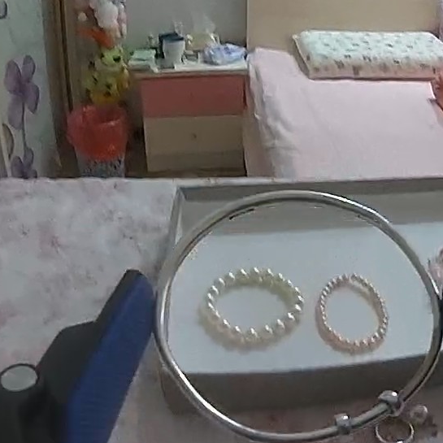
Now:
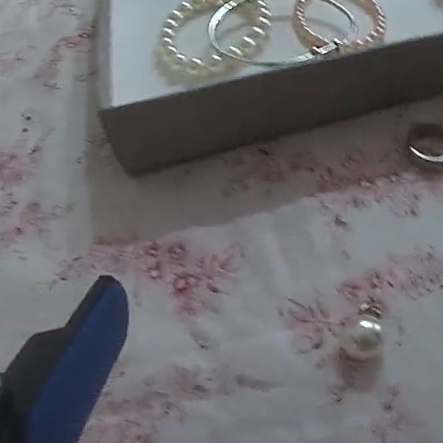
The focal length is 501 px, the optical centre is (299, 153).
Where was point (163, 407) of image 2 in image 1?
out of view
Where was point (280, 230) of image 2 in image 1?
out of view
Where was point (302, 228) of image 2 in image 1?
out of view
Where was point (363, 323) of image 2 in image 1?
out of view
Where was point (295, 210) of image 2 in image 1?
out of view
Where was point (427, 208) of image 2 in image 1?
out of view
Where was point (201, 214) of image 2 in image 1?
out of view
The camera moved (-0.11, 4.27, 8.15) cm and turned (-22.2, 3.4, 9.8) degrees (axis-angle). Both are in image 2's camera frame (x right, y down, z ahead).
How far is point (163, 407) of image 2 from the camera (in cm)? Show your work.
Match in image 1: out of view, so can't triangulate
Estimated depth ≈ 12.7 cm
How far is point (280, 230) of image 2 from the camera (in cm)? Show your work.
Match in image 1: out of view, so can't triangulate
Estimated depth ≈ 17.0 cm
